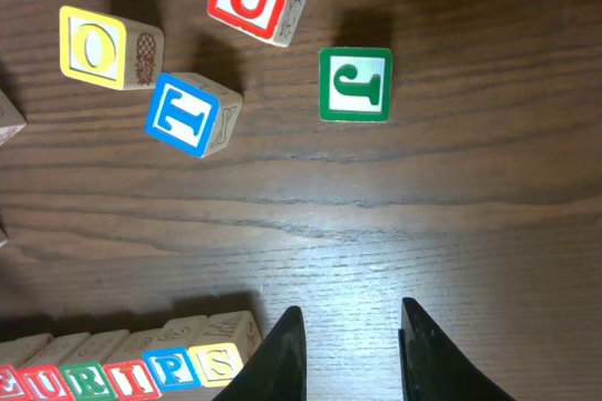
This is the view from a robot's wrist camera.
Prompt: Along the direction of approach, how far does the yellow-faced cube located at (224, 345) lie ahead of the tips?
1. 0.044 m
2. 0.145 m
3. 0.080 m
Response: 3

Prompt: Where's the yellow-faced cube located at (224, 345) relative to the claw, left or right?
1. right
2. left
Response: 2

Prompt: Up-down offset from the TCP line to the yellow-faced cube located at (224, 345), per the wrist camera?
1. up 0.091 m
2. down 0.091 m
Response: 2

